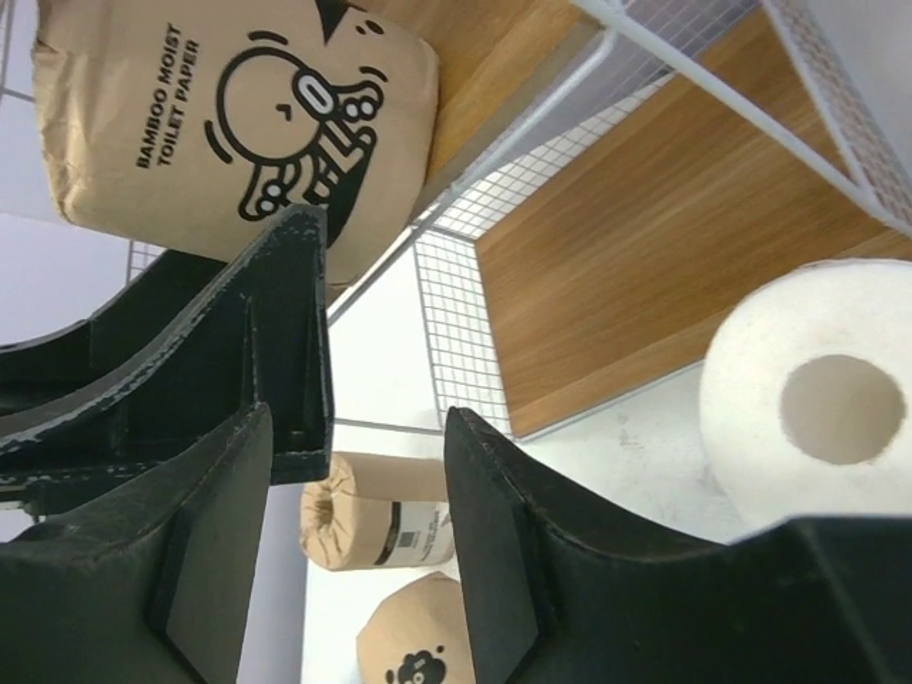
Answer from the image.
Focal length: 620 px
Quick question: does the tan paper towel roll at pixel (x=412, y=640) need to move left to line up with the motionless gripper?
A: No B: Yes
Answer: B
Toward the tan-wrapped paper towel roll at pixel (x=375, y=509), does the tan paper towel roll at pixel (x=412, y=640) need to move up or down in the image?
A: down B: up
Answer: B
Does a forward move of 80 mm take the gripper's fingertips past the tan-wrapped paper towel roll at pixel (x=375, y=509)?
A: No B: Yes
Answer: A
